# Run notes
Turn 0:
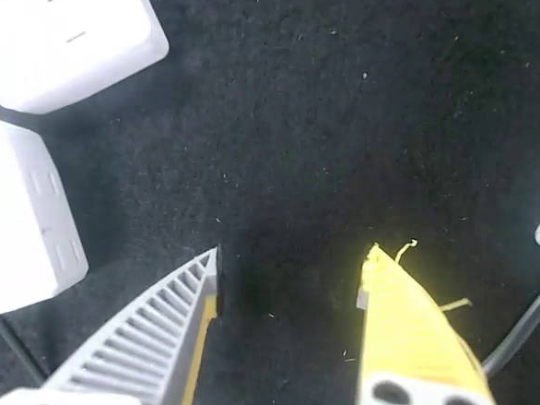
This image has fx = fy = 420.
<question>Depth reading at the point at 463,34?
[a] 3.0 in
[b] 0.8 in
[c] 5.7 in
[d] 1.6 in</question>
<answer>c</answer>
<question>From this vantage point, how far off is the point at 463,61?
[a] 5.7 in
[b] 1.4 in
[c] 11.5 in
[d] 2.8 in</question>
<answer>a</answer>
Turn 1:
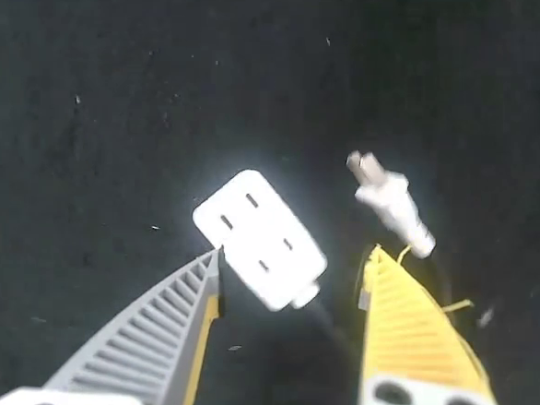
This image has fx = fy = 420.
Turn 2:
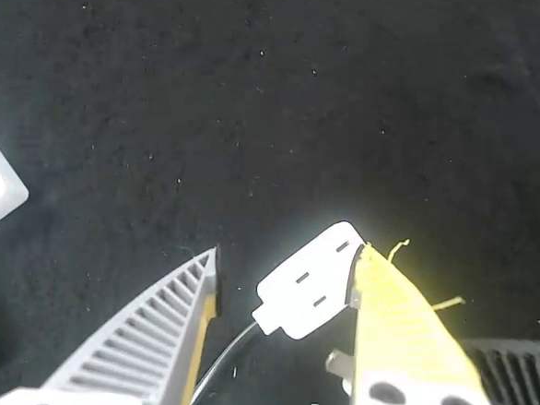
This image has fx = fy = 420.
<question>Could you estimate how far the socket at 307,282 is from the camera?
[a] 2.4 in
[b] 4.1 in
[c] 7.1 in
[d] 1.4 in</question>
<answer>c</answer>
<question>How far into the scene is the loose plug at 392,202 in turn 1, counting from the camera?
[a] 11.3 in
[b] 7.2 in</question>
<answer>b</answer>
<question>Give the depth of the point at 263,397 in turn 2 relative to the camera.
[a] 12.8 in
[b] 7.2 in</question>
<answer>b</answer>
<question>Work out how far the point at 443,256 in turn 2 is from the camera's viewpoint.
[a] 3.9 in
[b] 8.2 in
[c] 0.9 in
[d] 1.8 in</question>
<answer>b</answer>
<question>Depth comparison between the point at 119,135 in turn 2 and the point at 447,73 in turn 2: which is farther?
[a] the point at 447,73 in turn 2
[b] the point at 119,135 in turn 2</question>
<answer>a</answer>
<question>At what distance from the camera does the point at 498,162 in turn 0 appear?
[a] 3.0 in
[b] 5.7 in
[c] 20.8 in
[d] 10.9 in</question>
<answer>b</answer>
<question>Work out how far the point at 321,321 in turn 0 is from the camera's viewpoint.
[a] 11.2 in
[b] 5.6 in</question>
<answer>b</answer>
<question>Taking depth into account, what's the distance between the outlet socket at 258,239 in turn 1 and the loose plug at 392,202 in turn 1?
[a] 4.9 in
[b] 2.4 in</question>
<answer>b</answer>
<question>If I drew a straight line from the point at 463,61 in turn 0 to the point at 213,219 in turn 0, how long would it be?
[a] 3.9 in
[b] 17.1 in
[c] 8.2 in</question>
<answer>a</answer>
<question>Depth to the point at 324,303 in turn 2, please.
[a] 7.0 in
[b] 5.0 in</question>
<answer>a</answer>
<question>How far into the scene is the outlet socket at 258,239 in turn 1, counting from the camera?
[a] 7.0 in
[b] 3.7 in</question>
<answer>a</answer>
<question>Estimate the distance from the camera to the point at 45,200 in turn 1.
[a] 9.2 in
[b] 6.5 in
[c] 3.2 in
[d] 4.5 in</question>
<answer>b</answer>
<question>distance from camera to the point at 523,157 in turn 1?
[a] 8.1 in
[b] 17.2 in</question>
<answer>a</answer>
